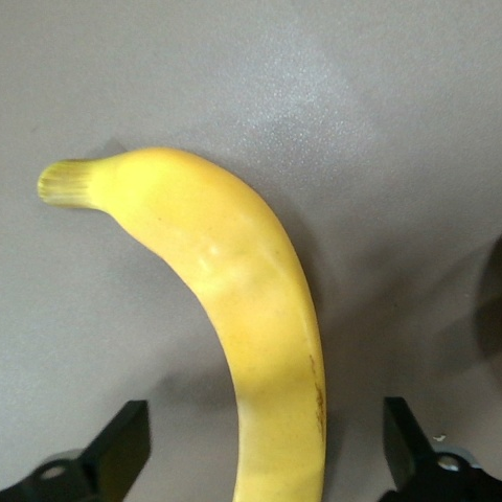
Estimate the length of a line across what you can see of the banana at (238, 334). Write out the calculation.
Real size ≈ 13.1 cm
Endpoints: (123, 153), (324, 467)
Size in pixels = √((324 - 123)² + (467 - 153)²) = 373 px
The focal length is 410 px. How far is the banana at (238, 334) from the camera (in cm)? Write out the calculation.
Depth = focal length · real size / size in pixels = 410 · 13.1 / 373 = 14.4 cm
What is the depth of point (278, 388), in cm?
13.4
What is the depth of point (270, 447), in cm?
13.8
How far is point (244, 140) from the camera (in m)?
0.154
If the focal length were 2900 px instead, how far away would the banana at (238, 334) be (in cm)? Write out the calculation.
Depth = focal length · real size / size in pixels = 2900 · 13.1 / 373 = 101.8 cm
